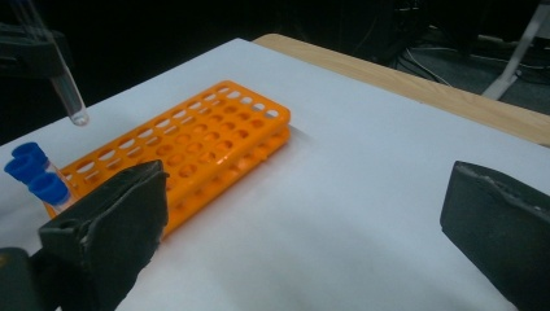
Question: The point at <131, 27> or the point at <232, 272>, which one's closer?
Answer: the point at <232, 272>

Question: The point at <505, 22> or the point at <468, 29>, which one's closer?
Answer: the point at <468, 29>

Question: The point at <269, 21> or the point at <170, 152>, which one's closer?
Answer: the point at <170, 152>

